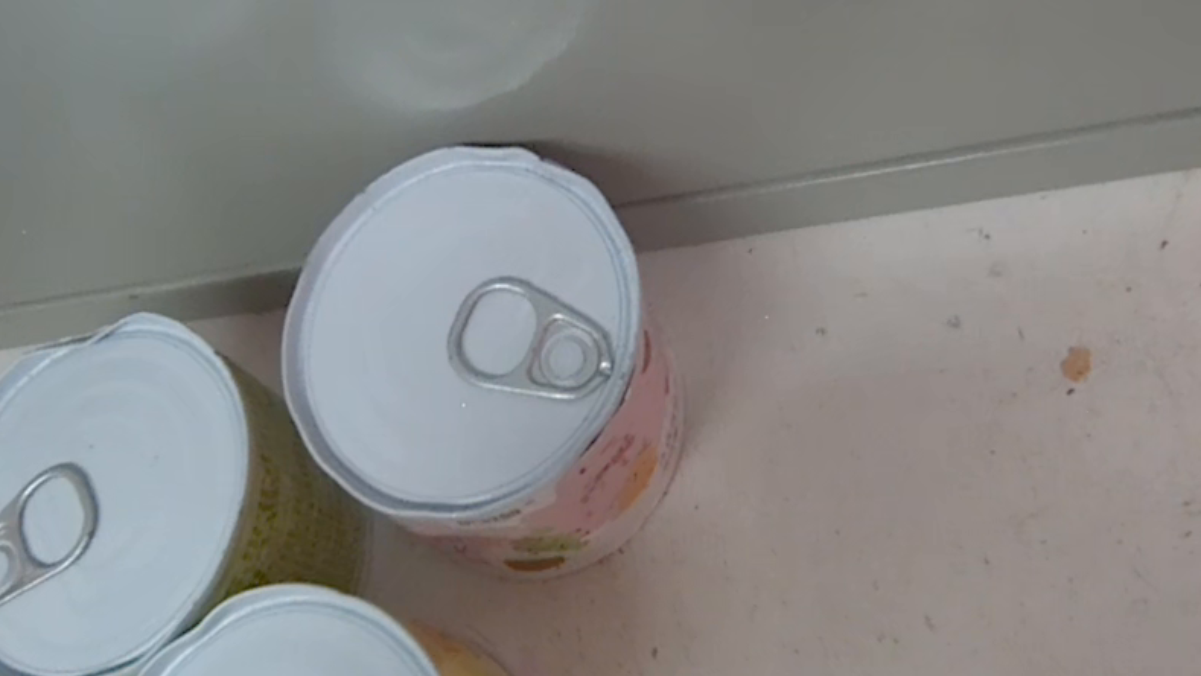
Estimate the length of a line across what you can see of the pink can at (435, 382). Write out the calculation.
Physical span ≈ 7.2 cm
Opposite edges: (299, 426), (646, 315)
Span in pixels = √((646 - 299)² + (426 - 315)²) = 364 px
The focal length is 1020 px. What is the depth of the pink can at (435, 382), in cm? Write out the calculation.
Distance from the camera = focal length × physical span / span in pixels = 1020 × 7.2 / 364 = 20.2 cm
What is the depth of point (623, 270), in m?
0.198
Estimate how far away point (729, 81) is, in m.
0.207
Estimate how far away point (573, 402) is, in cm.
19.3
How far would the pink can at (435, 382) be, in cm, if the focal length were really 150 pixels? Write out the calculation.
Distance from the camera = focal length × physical span / span in pixels = 150 × 7.2 / 364 = 3.0 cm
